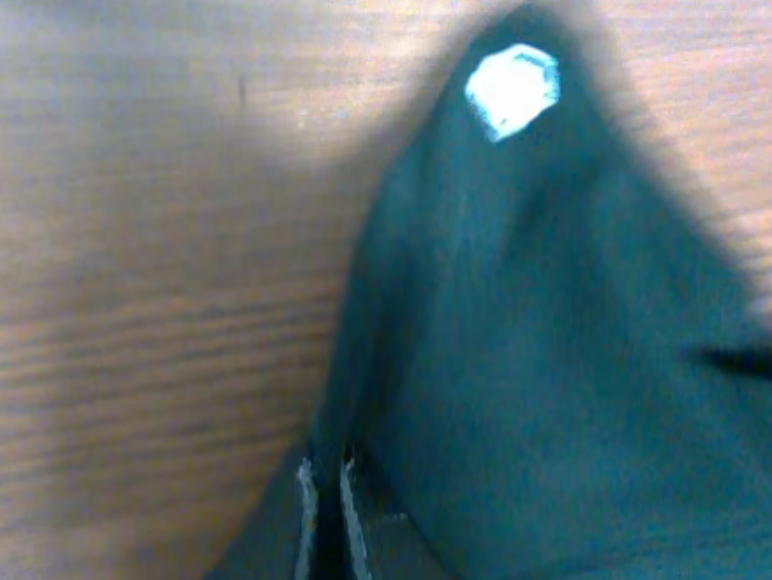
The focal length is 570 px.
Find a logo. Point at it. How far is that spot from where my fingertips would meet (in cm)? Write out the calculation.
Where the fingertips would meet: at (325, 469), depth ≈ 9.5 cm
Logo: at (512, 85), depth ≈ 16.1 cm
Ahead = object depth - fingertip depth = 16.1 - 9.5 = 6.6 cm
Right of the fingertips ≈ 5.2 cm
Down from the fingertips ≈ -8.5 cm
Straight-line distance = √(ahead² + right² + down²) = √(6.6² + 5.2² + (-8.5)²) = 12.0 cm
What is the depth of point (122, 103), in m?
0.15
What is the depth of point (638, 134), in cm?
16.5
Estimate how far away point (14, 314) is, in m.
0.13
